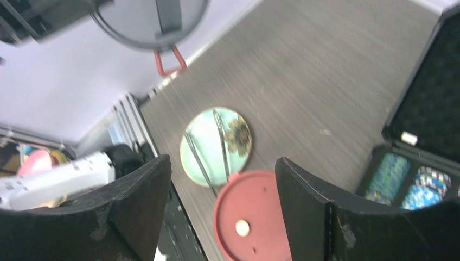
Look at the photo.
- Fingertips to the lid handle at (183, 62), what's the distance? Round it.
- 21cm
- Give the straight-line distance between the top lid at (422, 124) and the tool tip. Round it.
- 40cm
